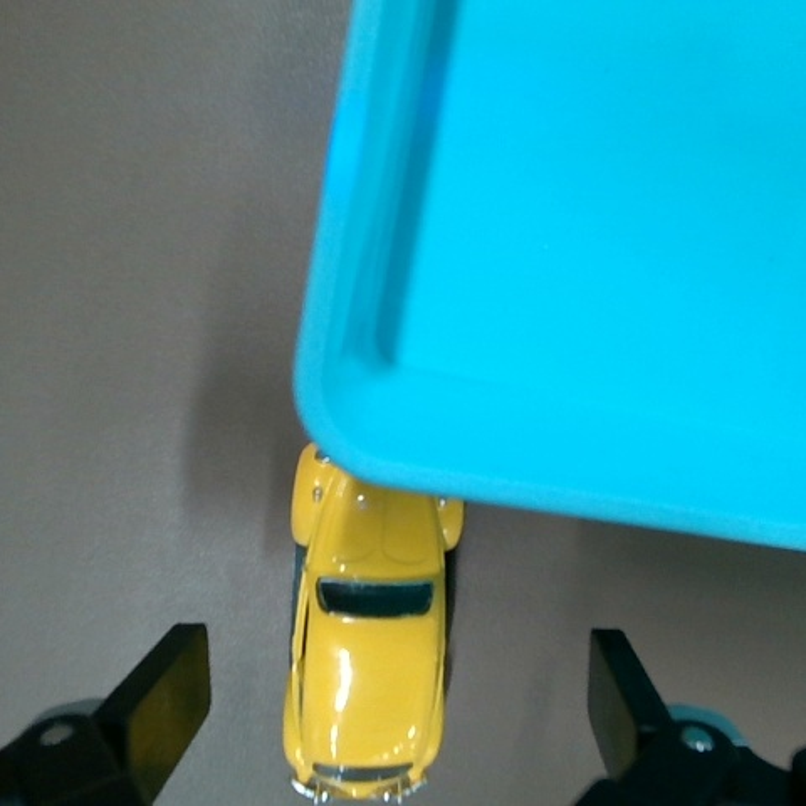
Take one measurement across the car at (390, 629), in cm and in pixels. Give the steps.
Physical size ~ 4.3 cm
Opposite edges: (292, 620), (447, 635)
Size in the image = sqrt((447 - 292)**2 + (635 - 620)**2) = 156 px
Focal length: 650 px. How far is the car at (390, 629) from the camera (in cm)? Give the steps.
Distance from the camera = focal length * physical size / size in the image = 650 * 4.3 / 156 = 17.9 cm
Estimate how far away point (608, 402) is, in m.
0.201
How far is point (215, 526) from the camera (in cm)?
19.2
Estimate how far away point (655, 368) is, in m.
0.203
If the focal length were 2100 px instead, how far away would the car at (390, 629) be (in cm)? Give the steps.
Distance from the camera = focal length * physical size / size in the image = 2100 * 4.3 / 156 = 57.9 cm
